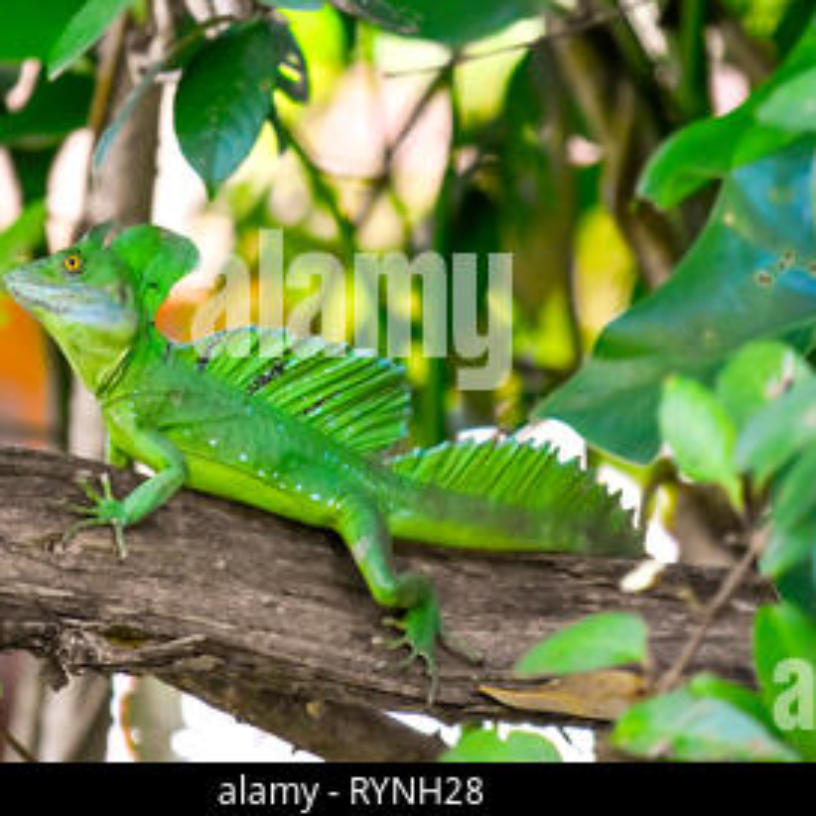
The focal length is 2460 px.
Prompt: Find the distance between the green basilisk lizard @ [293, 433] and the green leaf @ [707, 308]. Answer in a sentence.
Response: The actual distance between the green basilisk lizard @ [293, 433] and the green leaf @ [707, 308] is close to 18 cm.

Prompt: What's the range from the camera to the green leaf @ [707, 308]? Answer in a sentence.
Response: The green leaf @ [707, 308] has a depth from the camera of 83 cm.

